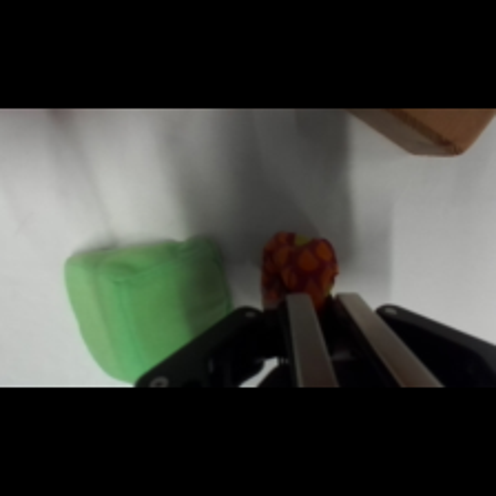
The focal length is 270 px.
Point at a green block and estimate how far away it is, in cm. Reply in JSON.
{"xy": [149, 304], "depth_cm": 14.2}
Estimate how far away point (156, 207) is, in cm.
16.4
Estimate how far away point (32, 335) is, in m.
0.195
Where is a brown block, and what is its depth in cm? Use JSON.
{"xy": [437, 127], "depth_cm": 11.6}
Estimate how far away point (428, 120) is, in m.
0.115
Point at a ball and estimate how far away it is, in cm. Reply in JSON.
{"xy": [297, 266], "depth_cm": 12.9}
